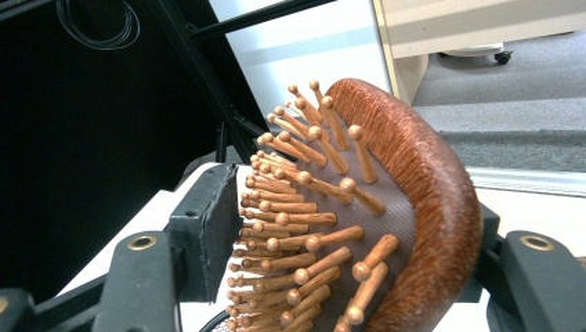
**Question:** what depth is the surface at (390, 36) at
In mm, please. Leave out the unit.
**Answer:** 1164

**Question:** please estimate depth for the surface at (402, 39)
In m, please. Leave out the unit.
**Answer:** 1.152

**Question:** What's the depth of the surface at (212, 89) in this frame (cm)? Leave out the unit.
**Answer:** 135.9

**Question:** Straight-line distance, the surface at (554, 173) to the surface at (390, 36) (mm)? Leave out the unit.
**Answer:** 726

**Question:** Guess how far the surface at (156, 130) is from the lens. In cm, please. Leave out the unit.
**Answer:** 138.7

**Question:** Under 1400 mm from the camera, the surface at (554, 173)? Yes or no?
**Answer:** Yes

